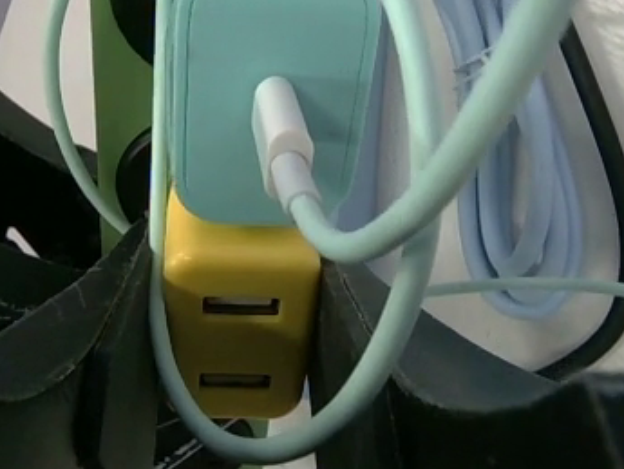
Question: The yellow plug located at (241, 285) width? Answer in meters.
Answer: Just about 0.024 meters.

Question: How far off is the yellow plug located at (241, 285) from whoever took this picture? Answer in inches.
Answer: Around 4.5 inches.

